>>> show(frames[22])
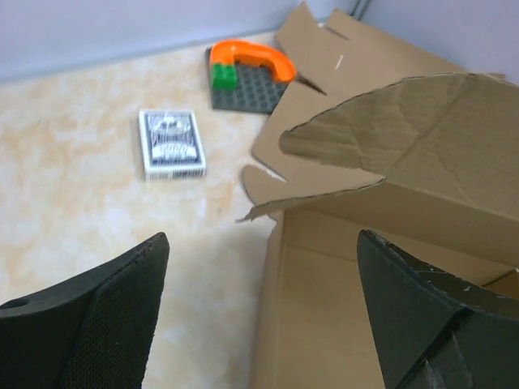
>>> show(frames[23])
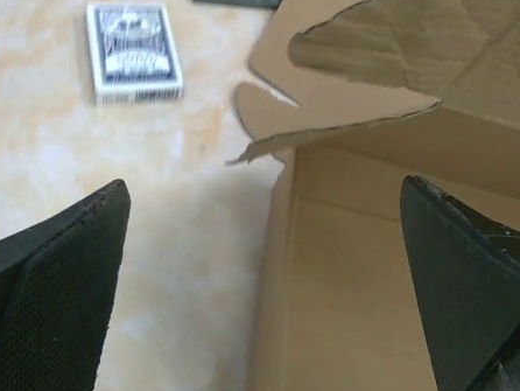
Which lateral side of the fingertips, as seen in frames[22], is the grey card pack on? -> Left
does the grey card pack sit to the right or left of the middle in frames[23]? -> Left
